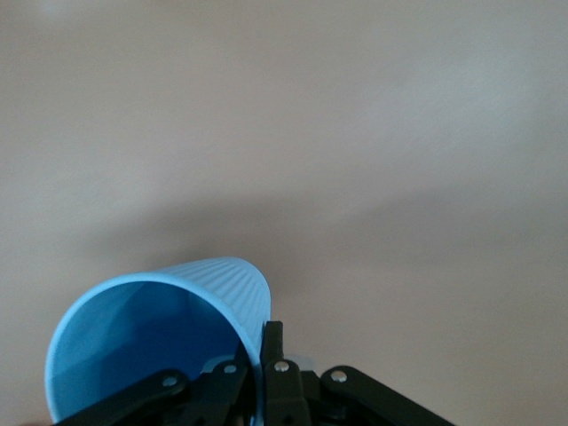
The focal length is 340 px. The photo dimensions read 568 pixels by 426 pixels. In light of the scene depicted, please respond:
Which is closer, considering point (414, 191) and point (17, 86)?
point (414, 191)

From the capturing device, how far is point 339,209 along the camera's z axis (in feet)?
1.276

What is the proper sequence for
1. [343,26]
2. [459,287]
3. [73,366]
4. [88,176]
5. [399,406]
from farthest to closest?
1. [88,176]
2. [459,287]
3. [343,26]
4. [73,366]
5. [399,406]

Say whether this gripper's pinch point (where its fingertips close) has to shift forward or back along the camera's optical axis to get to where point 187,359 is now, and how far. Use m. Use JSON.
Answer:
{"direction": "forward", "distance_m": 0.033}

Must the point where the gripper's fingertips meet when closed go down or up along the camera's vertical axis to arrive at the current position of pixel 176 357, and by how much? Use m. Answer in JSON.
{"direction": "down", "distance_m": 0.021}

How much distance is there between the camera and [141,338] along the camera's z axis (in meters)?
0.179

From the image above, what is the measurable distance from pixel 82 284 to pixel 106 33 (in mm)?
309

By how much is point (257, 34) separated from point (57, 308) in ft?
1.418

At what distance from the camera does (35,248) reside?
1.460 feet

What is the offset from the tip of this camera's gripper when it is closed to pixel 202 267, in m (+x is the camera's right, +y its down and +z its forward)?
(-0.051, -0.021, 0.089)

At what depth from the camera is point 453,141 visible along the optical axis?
362 mm

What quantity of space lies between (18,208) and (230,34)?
1.141ft

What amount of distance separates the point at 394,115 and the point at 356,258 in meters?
0.163

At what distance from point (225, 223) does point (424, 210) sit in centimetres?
22.7

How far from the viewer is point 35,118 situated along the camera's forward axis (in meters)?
0.414

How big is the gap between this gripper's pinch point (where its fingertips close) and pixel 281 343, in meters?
0.027

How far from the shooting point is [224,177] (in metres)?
0.399

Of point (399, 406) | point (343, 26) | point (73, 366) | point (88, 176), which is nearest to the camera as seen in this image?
point (399, 406)

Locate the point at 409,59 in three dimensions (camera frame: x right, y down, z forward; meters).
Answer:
(0.128, -0.161, 0.355)

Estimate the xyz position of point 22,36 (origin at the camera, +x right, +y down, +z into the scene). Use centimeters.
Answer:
(-30.9, -20.8, 40.0)

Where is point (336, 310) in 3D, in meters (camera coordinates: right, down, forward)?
(0.060, 0.114, 0.408)

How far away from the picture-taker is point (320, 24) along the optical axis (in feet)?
1.184

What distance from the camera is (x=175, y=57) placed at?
38.2 centimetres

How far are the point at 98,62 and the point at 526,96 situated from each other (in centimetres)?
46.8

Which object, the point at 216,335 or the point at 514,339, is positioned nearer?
the point at 216,335

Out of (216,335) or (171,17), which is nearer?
(216,335)

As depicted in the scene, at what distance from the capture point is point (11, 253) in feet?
1.479
